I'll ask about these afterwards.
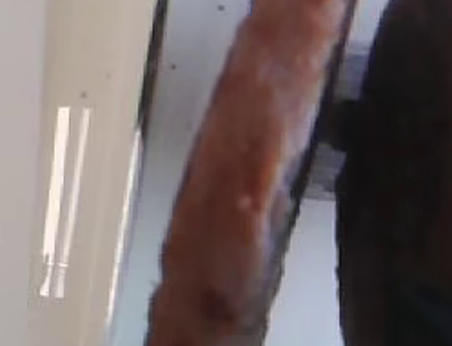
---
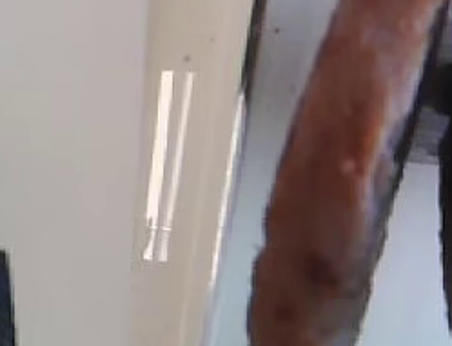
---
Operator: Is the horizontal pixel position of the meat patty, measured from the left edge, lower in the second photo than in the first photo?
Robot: No.
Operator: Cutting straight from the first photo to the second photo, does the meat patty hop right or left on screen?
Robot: Right.
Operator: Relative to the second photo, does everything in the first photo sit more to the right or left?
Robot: Left.
